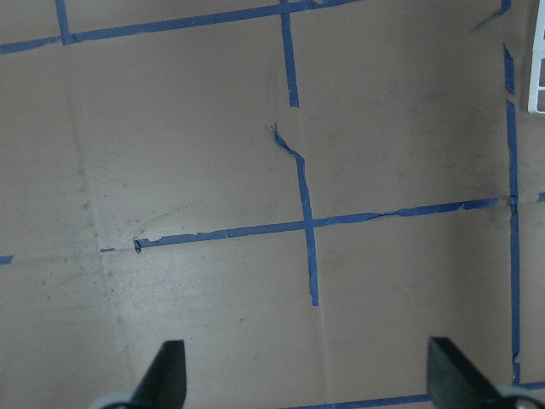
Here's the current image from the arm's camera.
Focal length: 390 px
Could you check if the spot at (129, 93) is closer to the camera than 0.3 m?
no

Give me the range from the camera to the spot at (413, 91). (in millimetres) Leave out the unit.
435

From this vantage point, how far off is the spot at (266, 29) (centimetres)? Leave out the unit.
42.7

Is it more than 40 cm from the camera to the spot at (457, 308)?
yes

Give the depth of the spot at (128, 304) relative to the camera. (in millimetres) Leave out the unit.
478

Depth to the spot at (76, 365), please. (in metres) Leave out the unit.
0.492

